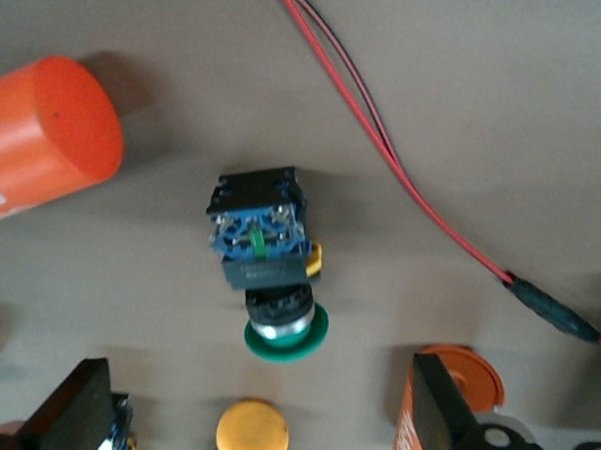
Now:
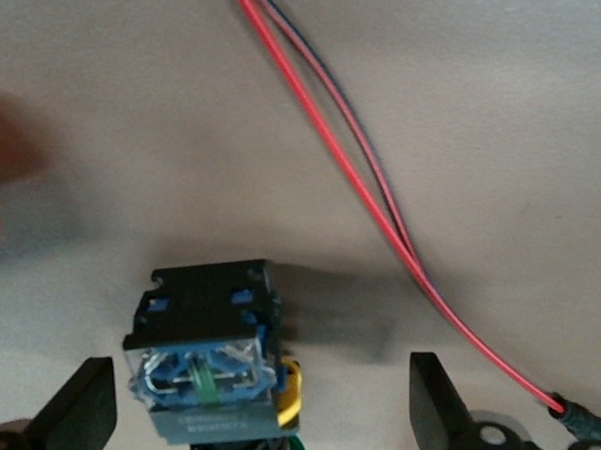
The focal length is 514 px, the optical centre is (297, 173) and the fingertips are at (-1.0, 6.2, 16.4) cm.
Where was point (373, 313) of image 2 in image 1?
[370, 206]
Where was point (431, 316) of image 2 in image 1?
[410, 206]
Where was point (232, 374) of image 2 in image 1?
[276, 233]
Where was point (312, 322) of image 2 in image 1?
[327, 214]
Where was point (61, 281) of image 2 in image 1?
[160, 182]
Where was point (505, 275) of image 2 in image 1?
[460, 174]
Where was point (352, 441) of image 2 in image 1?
[359, 314]
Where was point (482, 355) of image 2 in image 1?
[448, 236]
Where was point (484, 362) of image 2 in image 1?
[449, 241]
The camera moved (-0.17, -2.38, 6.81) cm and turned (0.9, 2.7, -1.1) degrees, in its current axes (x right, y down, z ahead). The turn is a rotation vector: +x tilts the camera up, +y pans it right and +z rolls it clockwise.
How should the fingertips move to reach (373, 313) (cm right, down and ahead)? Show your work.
Match in image 1: (370, 206)
Lens distortion: small
Without the rotation = (370, 206) rotated by (-0.9, -2.7, 1.1) degrees = (345, 215)
Parallax in y = 215 - 313 = -98 px
Pixels from centre = 215 - 173 = 42 px
Depth = (focal length * move down - pixels from centre * move ahead) / parallax = (514 * (-2.38) - 42 * 6.81) / (-98) = (-1223.32 - 286.02) / (-98) = -1509.34 / (-98) = 15.4 cm
Right of the camera = (x - centre x) * depth / focal length = (373 - 297) * 15.4 / 514 = 2.3 cm
Down from the camera = (y - centre y) * depth / focal length = (313 - 173) * 15.4 / 514 = 4.2 cm
From the fingertips = (right, down, depth) - fingertips = (2.3, 4.2, 15.4) - (-1.0, 6.2, 16.4) = (3.3, -2.0, -1.0) cm
Would the fingertips close on that exact spot? no
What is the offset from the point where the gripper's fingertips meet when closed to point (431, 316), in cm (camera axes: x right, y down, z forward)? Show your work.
Match in image 1: (410, 206)
Lens distortion: small
Without the rotation = (410, 206) rotated by (-0.9, -2.7, 1.1) degrees = (384, 216)
Parallax in y = 216 - 316 = -100 px
Pixels from centre = 216 - 173 = 43 px
Depth = (focal length * move down - pixels from centre * move ahead) / parallax = (514 * (-2.38) - 43 * 6.81) / (-100) = (-1223.32 - 292.83) / (-100) = -1516.15 / (-100) = 15.2 cm
Right of the camera = (x - centre x) * depth / focal length = (431 - 297) * 15.2 / 514 = 4.0 cm
Down from the camera = (y - centre y) * depth / focal length = (316 - 173) * 15.2 / 514 = 4.2 cm
From the fingertips = (right, down, depth) - fingertips = (4.0, 4.2, 15.2) - (-1.0, 6.2, 16.4) = (5.0, -2.0, -1.2) cm
Would the fingertips close on that exact spot? no
